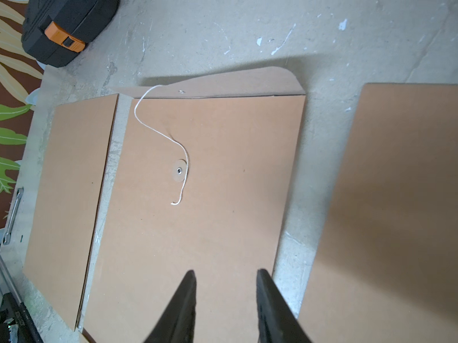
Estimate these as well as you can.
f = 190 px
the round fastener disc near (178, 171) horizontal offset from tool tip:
Left by 6 centimetres
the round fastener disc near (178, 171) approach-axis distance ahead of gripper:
14 centimetres
